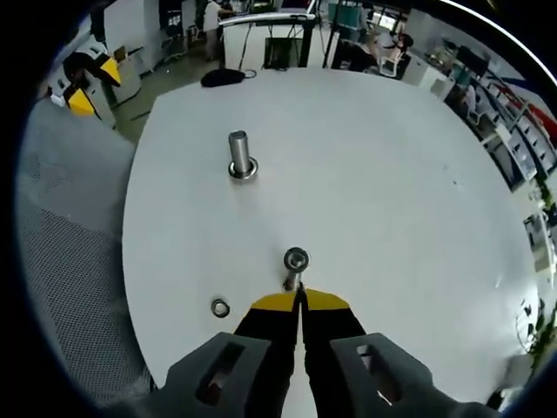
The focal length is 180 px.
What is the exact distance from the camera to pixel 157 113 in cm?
28.8

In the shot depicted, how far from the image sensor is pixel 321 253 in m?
0.19

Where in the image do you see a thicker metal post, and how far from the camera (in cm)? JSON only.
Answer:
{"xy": [240, 157], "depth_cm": 18.7}

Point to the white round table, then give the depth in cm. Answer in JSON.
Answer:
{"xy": [392, 174], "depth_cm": 25.5}

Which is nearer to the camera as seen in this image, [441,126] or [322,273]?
[322,273]

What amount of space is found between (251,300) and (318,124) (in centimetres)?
28.0

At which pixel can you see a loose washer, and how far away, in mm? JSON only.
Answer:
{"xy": [219, 307], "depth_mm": 151}

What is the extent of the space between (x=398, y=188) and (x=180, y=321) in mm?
326

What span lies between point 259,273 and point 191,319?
0.09 m

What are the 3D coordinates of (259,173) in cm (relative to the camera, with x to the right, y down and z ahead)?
(-4.1, -4.5, 22.8)

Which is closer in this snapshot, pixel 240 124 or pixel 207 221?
pixel 207 221

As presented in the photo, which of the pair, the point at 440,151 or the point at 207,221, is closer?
the point at 207,221

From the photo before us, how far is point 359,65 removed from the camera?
1603 mm

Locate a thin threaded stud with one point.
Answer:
(295, 264)

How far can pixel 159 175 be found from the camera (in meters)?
0.21

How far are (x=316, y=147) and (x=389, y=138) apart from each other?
6.43 inches

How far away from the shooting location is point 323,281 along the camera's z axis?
0.17 m

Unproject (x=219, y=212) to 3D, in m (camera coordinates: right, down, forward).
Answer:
(-0.082, 0.004, 0.198)

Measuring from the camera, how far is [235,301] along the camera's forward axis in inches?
6.17

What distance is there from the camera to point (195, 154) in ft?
0.77

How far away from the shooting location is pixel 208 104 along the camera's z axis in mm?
300
